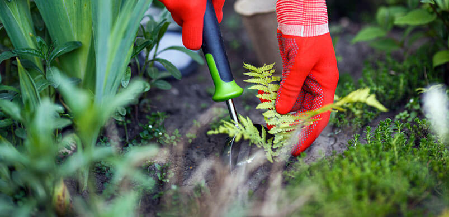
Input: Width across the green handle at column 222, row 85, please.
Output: Around 4.6 centimetres.
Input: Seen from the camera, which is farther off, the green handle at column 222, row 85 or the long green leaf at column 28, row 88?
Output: The green handle.
